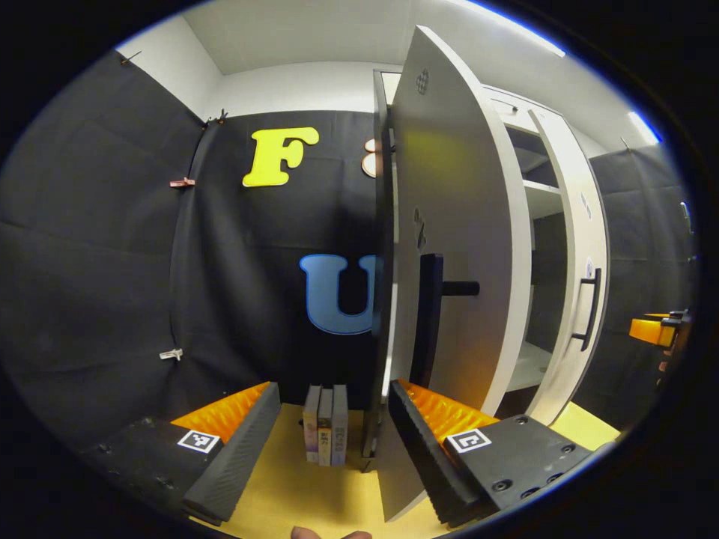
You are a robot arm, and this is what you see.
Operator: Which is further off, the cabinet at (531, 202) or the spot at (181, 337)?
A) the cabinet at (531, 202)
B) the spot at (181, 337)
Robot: B)
